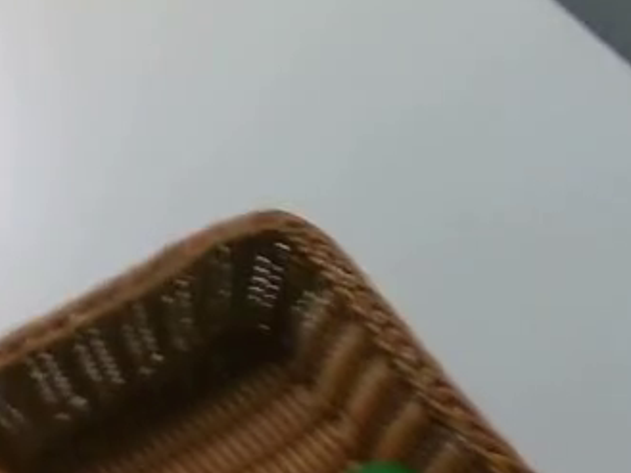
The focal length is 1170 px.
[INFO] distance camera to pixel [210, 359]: 22 inches.
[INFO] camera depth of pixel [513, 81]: 27 inches.
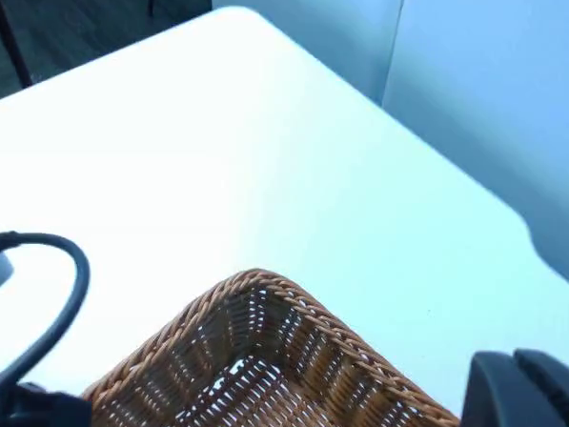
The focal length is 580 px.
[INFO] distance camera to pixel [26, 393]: 10 inches.
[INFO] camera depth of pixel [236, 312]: 17 inches.
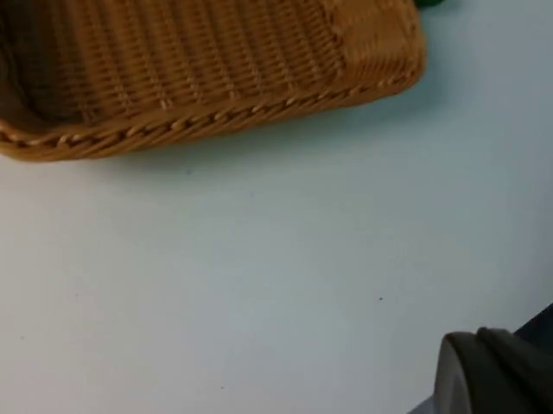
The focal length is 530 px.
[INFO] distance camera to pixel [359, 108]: 17 inches.
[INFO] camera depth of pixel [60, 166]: 13 inches.
